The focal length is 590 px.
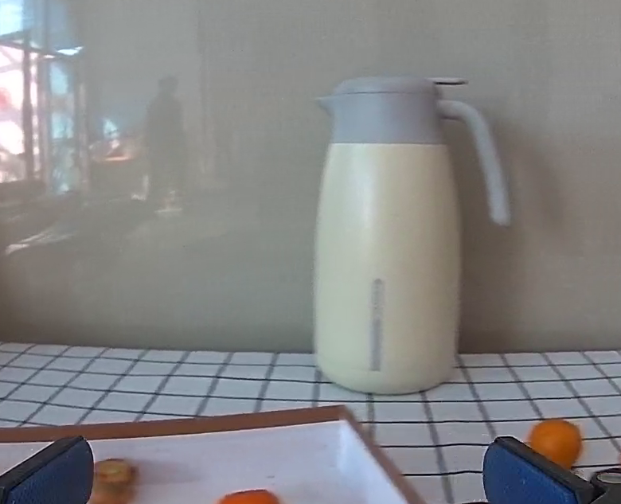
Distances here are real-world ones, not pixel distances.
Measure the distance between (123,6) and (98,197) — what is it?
8.77 inches

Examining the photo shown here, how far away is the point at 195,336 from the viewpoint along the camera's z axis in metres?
0.664

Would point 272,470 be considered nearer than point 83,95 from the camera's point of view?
Yes

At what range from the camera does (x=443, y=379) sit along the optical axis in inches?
20.64

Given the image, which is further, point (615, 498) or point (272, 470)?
point (272, 470)

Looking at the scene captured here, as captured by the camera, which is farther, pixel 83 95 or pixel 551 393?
pixel 83 95

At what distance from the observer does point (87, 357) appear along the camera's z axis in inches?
23.59

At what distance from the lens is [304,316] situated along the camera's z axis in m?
0.650

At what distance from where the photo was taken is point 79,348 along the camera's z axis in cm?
62.9

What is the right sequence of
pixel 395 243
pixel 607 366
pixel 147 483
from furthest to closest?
pixel 607 366, pixel 395 243, pixel 147 483

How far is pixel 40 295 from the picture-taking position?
2.210ft

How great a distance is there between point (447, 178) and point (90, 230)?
0.403 meters

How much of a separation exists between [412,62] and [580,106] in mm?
191

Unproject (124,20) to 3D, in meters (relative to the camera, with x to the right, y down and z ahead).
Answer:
(-0.207, -0.265, 0.616)

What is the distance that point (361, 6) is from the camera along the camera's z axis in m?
0.595

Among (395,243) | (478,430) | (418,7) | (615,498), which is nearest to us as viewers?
(615,498)

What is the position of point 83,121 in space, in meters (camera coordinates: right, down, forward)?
(-0.258, -0.153, 0.638)

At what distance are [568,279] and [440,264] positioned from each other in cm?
21.1

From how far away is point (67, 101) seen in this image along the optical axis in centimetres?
63.5

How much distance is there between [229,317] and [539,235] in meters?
0.353

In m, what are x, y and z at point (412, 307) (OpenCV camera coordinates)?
(0.086, 0.046, 0.494)

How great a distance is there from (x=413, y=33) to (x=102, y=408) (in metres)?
0.479

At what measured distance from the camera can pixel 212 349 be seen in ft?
2.178
